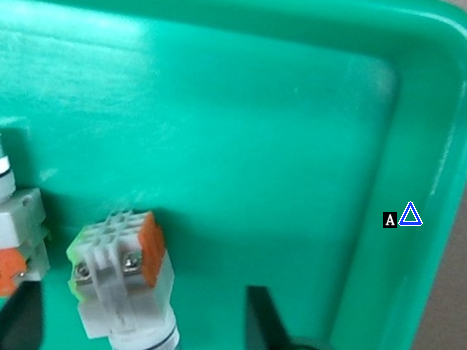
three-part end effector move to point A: 0.098 meters right, 0.037 meters up, 0.010 meters forward.
